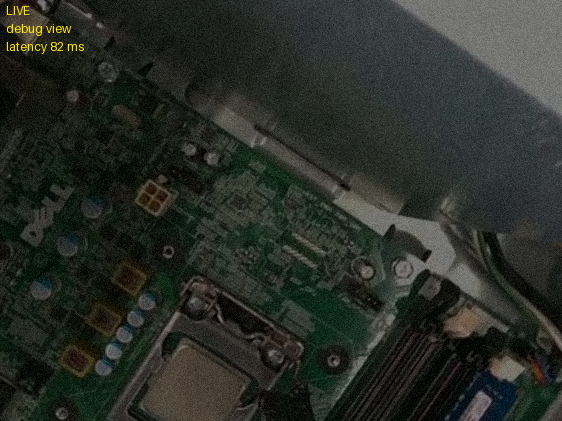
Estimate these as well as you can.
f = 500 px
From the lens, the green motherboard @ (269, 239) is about 188 millimeters away.
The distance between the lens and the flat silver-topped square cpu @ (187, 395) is 183 millimeters.
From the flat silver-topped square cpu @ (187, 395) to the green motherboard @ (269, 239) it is 66 millimeters.
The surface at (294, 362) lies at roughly 189 millimeters from the camera.
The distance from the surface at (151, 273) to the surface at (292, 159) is 69 millimeters.
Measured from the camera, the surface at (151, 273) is 185 millimeters away.
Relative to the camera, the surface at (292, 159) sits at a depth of 192 millimeters.
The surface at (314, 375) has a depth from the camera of 191 millimeters.
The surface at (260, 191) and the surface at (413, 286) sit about 69 millimeters from each other.
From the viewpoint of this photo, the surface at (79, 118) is 183 millimeters away.
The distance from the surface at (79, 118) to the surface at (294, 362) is 123 millimeters.
